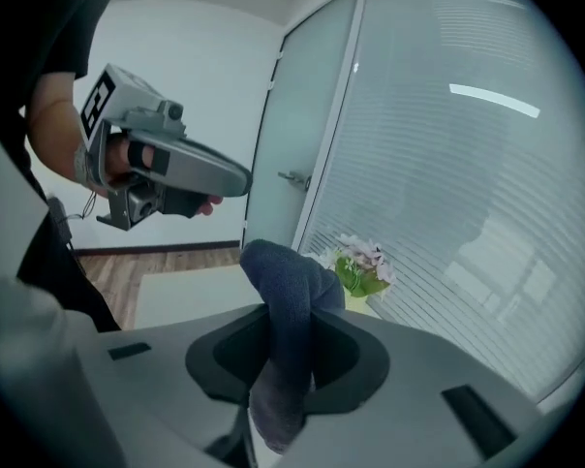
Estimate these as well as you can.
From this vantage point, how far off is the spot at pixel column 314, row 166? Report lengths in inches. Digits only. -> 24.6
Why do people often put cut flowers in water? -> To keep them fresh longer
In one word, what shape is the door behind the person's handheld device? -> Rectangular
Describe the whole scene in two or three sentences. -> A gripper in the foreground holds a dark bluish-grey piece of fabric between its black jaws. On the left, a person in dark clothing holds another grey gripper device with a black-and-white marker on it. Behind them are a pale wall, a door with a metal handle, a large glass panel and some pink and white flowers with green leaves.
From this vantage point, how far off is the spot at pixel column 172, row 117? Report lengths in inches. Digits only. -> 3.8
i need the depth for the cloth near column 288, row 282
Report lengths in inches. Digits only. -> 3.5
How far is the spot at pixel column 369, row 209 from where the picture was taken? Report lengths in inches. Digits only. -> 17.5
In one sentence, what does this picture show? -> It shows a close view of a gripper pinching a dark soft cloth in an indoor room, while a person nearby holds a second gripper device.
